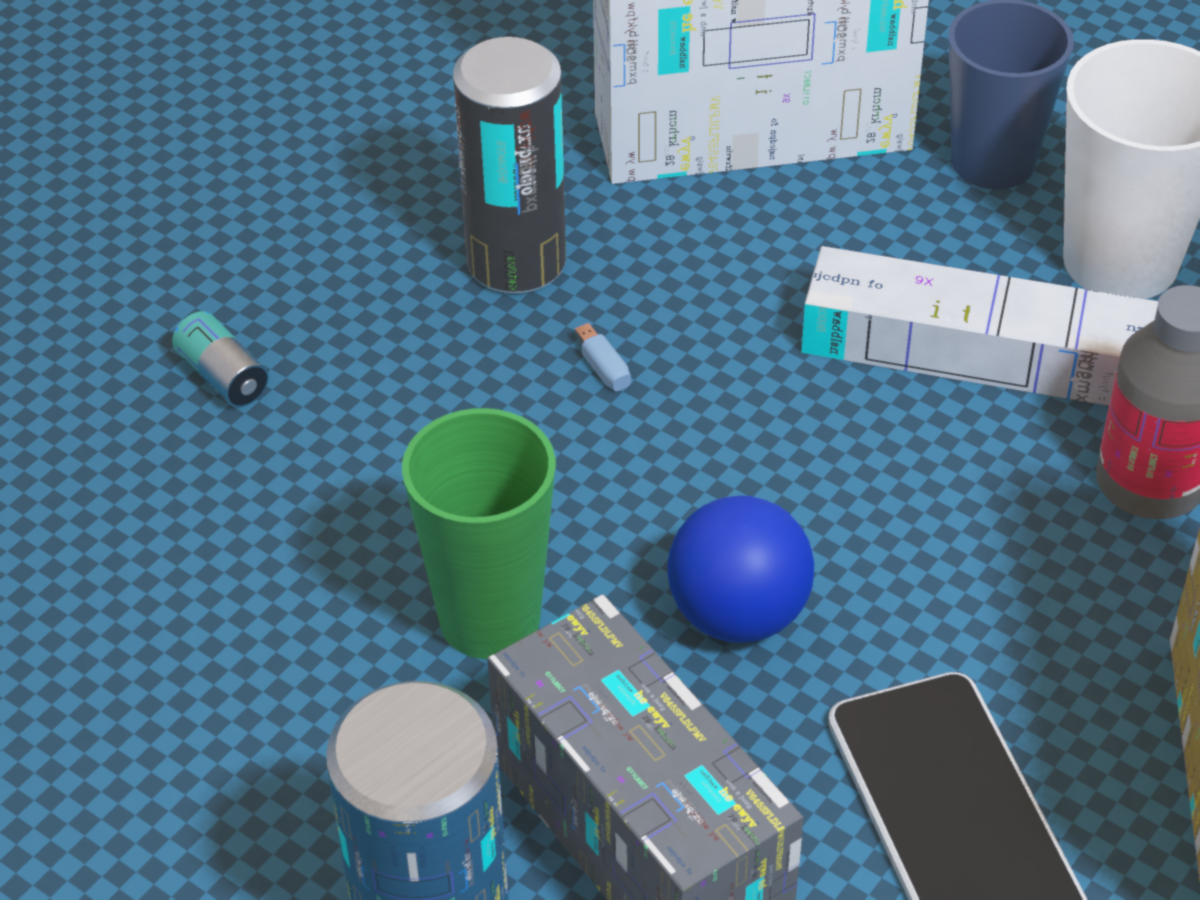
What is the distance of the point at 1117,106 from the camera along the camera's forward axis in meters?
1.25

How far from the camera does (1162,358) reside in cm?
110.1

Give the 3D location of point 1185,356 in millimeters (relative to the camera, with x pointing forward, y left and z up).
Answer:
(1097, -266, 43)

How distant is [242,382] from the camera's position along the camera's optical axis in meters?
1.21

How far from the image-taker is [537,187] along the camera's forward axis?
1.22 meters

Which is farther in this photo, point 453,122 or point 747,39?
point 453,122

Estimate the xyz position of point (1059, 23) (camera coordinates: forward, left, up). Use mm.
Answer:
(1284, -244, 227)

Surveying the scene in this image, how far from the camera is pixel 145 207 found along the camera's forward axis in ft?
4.34

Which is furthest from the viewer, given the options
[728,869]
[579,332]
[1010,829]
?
[579,332]

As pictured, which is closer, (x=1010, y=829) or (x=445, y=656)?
(x=1010, y=829)

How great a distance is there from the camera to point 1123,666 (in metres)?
1.10

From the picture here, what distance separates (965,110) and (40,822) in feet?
1.99

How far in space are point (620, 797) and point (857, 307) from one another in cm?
34.4

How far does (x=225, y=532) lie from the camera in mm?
1164

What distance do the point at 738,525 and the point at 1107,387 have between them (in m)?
0.24

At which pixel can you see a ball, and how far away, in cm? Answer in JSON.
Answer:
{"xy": [740, 569], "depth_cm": 106.8}

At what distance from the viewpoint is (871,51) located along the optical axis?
1290mm

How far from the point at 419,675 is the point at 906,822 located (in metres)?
0.23

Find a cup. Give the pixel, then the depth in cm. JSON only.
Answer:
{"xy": [482, 552], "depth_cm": 104.2}
